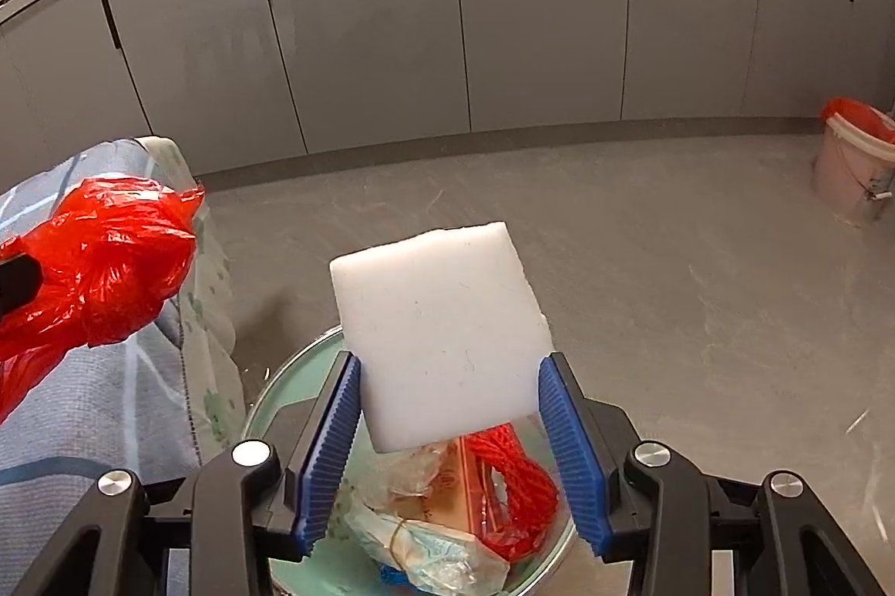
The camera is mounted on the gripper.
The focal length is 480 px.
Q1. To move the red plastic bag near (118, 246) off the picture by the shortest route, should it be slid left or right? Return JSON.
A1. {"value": "left"}

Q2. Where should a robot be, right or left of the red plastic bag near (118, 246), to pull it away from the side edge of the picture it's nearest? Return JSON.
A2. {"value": "right"}

